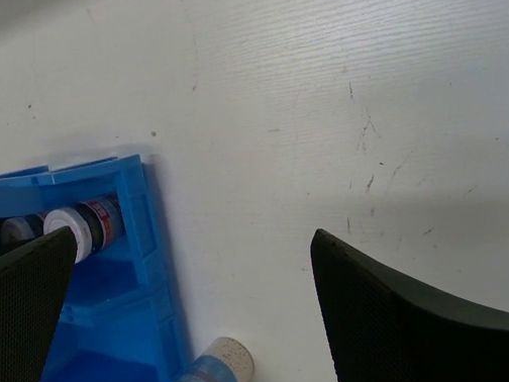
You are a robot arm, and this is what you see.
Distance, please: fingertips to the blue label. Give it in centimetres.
About 31.1 centimetres.
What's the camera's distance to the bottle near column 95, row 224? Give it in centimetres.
About 42.3 centimetres.
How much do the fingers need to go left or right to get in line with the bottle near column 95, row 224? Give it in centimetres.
Left 11.7 centimetres.
